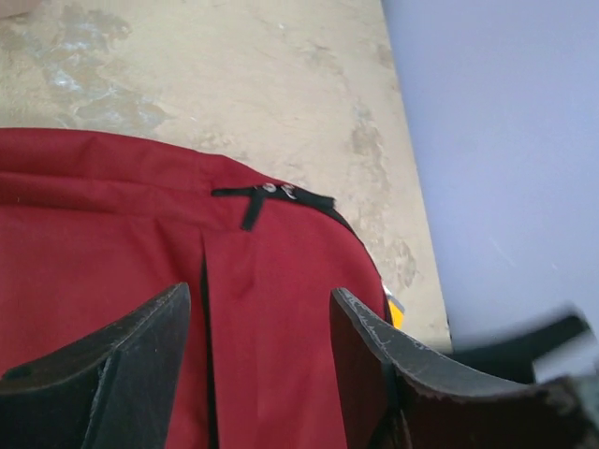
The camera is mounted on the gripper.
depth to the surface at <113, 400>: 76 mm
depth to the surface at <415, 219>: 707 mm
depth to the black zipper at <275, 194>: 355 mm
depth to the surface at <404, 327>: 636 mm
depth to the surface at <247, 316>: 316 mm
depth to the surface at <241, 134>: 449 mm
